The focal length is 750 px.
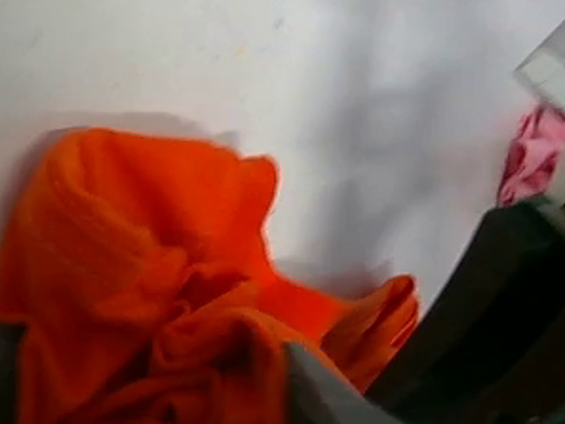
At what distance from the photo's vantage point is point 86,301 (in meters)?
0.135

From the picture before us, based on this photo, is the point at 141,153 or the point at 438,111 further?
the point at 438,111

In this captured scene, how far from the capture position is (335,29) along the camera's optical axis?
0.832 ft

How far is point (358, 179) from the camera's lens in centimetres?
30.4

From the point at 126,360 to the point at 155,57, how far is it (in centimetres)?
7.0

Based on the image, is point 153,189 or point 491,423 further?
point 491,423

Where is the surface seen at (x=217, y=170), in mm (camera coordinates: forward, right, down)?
(175, -15, -10)

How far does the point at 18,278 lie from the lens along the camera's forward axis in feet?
0.447

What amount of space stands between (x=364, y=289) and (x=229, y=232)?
16.9cm

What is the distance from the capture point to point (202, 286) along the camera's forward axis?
0.162 meters

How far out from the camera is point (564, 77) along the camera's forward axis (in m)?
0.196

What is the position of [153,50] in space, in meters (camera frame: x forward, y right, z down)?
(0.169, -0.029, -0.036)

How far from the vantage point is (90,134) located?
147 millimetres

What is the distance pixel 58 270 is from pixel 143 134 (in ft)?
0.158

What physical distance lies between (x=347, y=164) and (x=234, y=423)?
168 millimetres

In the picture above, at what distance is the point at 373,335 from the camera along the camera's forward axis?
1.022 feet

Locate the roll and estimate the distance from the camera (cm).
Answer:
(147,282), 14.2 cm

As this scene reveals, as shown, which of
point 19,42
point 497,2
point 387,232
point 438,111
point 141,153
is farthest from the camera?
point 497,2
